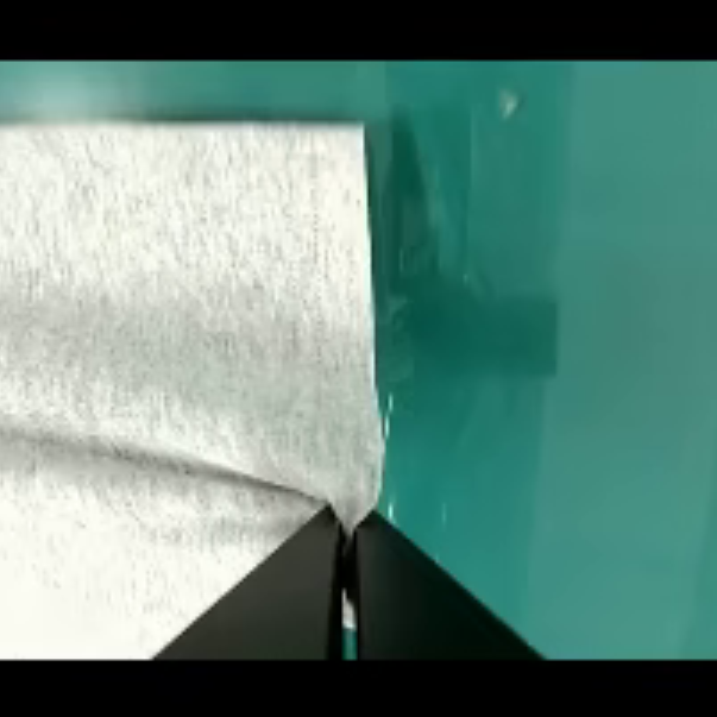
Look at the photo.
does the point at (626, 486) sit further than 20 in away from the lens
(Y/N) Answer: N
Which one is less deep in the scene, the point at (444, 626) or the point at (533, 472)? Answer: the point at (444, 626)
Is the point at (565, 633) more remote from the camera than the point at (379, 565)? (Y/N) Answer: Y
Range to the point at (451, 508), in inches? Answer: 9.6 in
